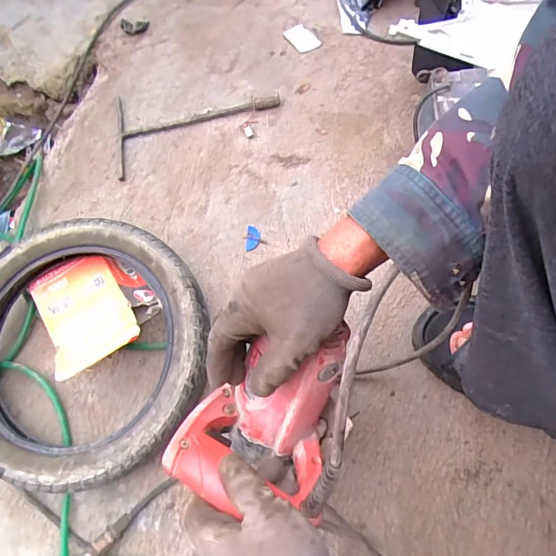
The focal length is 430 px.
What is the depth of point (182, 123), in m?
0.716
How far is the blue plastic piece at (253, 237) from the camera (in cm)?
64.0
